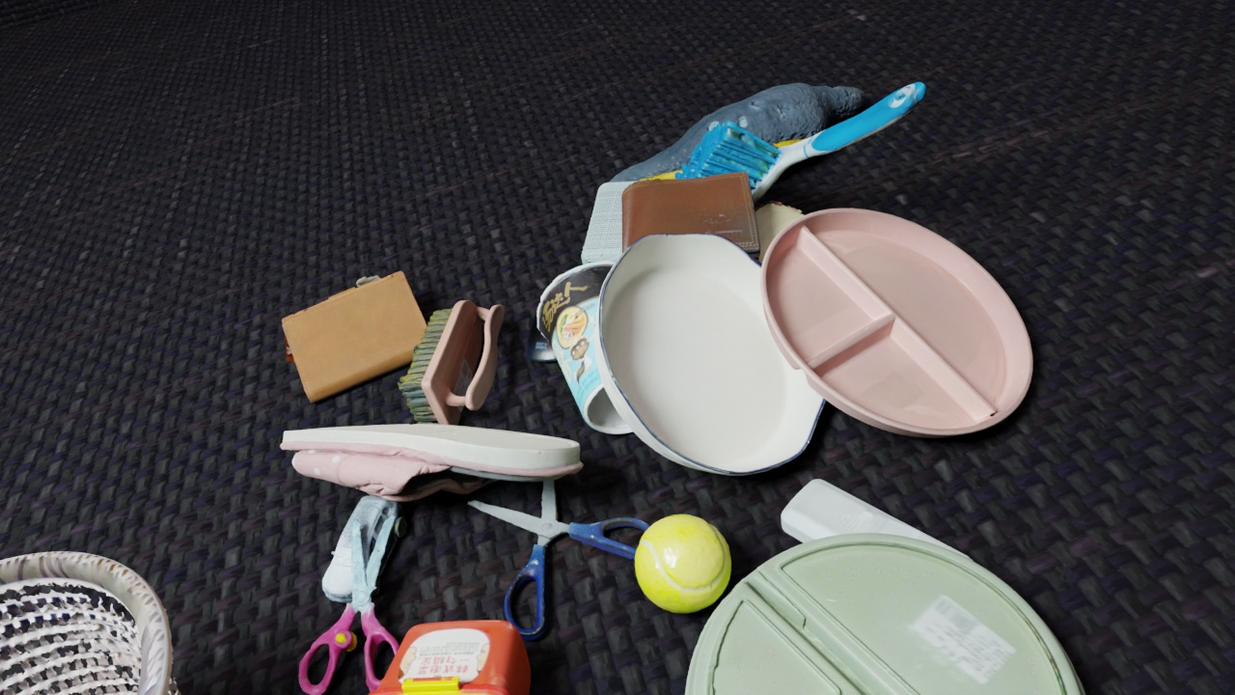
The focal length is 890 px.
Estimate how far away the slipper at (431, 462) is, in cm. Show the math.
Edge pixels: (292, 462), (582, 462)
Actual size across the view ≈ 22.8 cm
Size in the image = 582 - 292 = 290 px
Distance = focal length * actual size / size in the image = 890 * 22.8 / 290 = 70.0 cm
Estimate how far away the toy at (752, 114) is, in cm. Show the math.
Edge pixels: (619, 172), (858, 111)
Actual size across the view ≈ 28.3 cm
Size in the image = sqrt((858 - 619)^2 + (172 - 111)^2) = 247 px
Distance = focal length * actual size / size in the image = 890 * 28.3 / 247 = 102.0 cm
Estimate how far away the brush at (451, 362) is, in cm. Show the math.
Edge pixels: (457, 302), (457, 423)
Actual size across the view ≈ 11.2 cm
Size in the image = 423 - 302 = 121 px
Distance = focal length * actual size / size in the image = 890 * 11.2 / 121 = 82.4 cm
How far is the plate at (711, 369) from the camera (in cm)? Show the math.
Edge pixels: (714, 235), (715, 474)
Actual size across the view ≈ 18.8 cm
Size in the image = sqrt((715 - 714)^2 + (474 - 235)^2) = 239 px
Distance = focal length * actual size / size in the image = 890 * 18.8 / 239 = 70.0 cm
